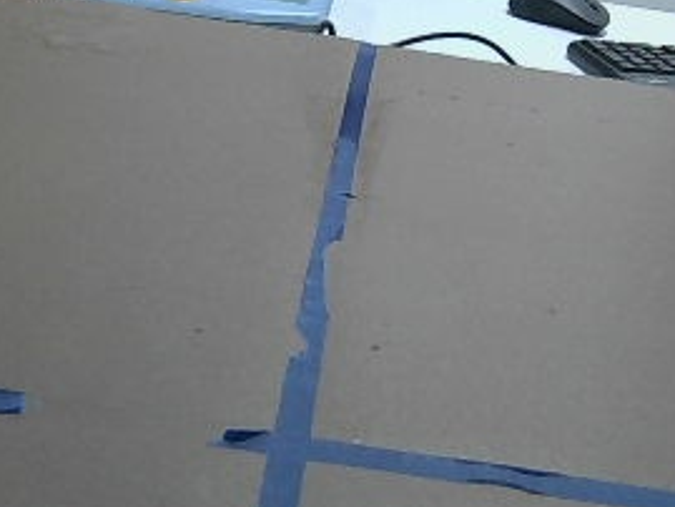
Can you tell how far the spot at (445, 262) is from the camera?
[A] 0.190 metres [B] 0.426 metres [C] 0.284 metres [D] 0.127 metres
Answer: B
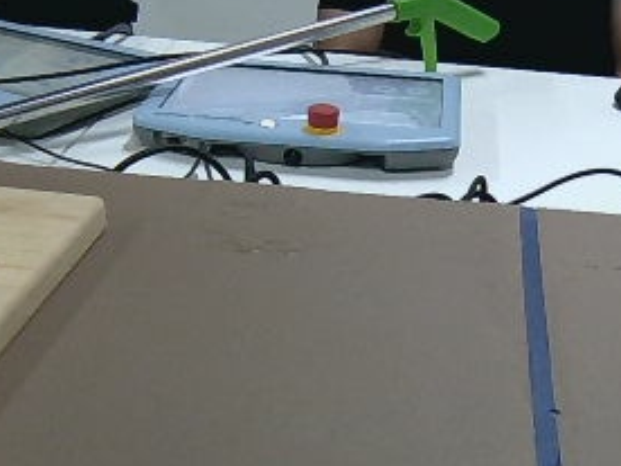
Can you tell how far the spot at (176, 275) is from the camera?
[A] 0.542 metres [B] 0.255 metres
Answer: A
